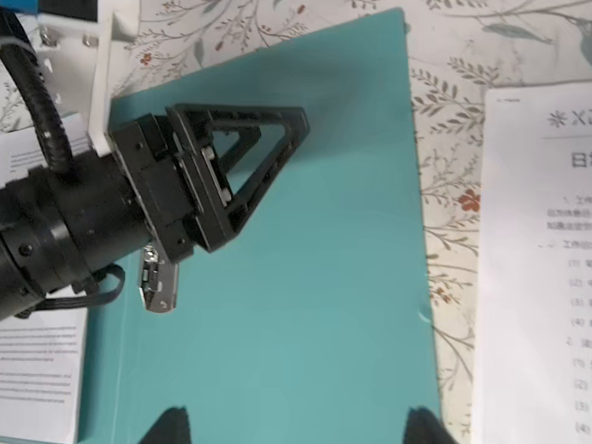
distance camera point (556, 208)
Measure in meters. Close to 0.239 meters.
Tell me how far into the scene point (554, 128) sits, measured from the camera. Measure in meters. Roughly 0.245 meters from the viewpoint.
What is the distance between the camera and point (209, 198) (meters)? It's 0.193 meters away.
